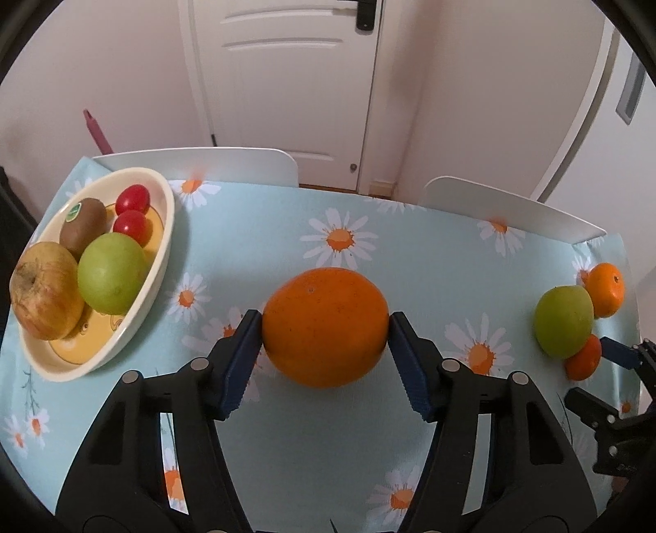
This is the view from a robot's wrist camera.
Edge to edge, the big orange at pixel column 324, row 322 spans 5.4 cm.
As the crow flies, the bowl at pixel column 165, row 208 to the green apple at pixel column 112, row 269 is 6.9 cm.
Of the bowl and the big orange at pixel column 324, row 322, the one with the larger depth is the bowl.
